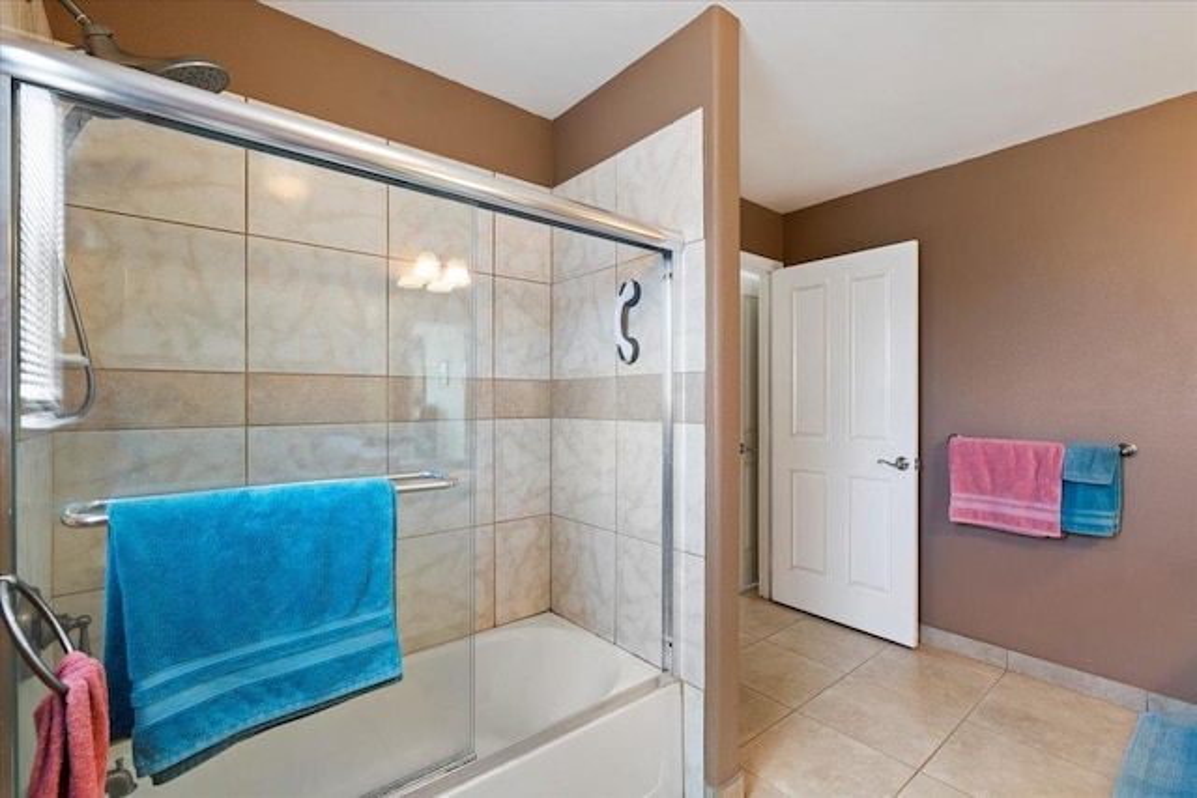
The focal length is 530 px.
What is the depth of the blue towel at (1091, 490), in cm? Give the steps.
Edges: (1093, 444), (1090, 536)
Real span ≈ 37.3 cm
Span in pixels = √((1093 - 1090)² + (536 - 444)²) = 92 px
Distance from the camera = focal length × real span / span in pixels = 530 × 37.3 / 92 = 214.9 cm
